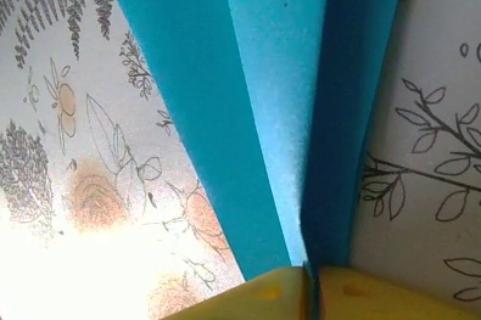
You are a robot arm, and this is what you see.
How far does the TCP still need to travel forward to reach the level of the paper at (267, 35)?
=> 0.4 in
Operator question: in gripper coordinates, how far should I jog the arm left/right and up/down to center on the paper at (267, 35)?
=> 0.3 in to the left, 1.9 in up
